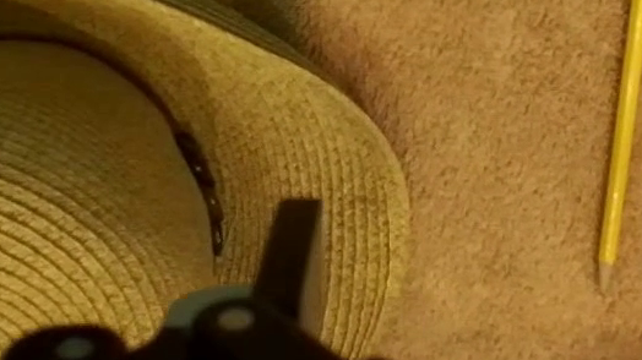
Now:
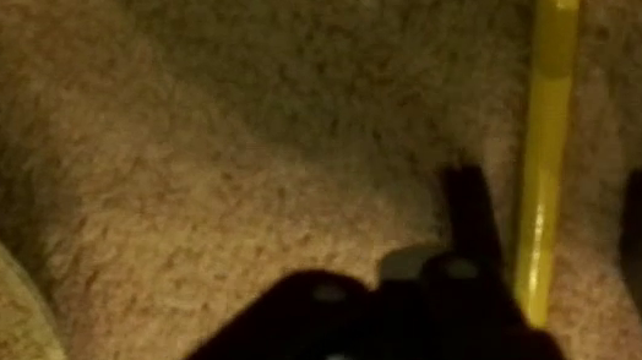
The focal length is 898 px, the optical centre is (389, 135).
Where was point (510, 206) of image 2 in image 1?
[609, 151]
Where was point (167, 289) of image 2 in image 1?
[440, 186]
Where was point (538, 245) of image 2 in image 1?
[622, 169]
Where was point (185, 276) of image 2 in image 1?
[450, 180]
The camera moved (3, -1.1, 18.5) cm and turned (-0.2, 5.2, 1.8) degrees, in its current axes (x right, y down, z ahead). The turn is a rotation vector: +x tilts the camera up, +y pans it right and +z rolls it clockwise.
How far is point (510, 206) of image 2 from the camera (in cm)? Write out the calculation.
Same point in image 1: (609, 151)
Lens distortion: small
Without the rotation = (609, 151) rotated by (0.2, -5.2, -1.8) degrees = (525, 142)
Shift in y = 142 − 206 = -64 px
Pixels from centre = 142 − 135 = 7 px
Depth = (focal length × move down − pixels from centre × move ahead) ÷ shift = (898 × (-1.1) − 7 × 18.5) ÷ (-64) = (-987.8 − 129.5) ÷ (-64) = -1117.3 ÷ (-64) = 17.5 cm
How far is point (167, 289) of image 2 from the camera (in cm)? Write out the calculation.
Same point in image 1: (440, 186)
Lens distortion: small
Without the rotation = (440, 186) rotated by (0.2, -5.2, -1.8) degrees = (360, 182)
Shift in x = 360 − 167 = 193 px
Pixels from centre = 360 − 389 = -29 px
Depth = (focal length × move right − pixels from centre × move ahead) ÷ shift = (898 × 3 − (-29) × 18.5) ÷ 193 = (2694 − (-536.5)) ÷ 193 = 3230.5 ÷ 193 = 16.7 cm
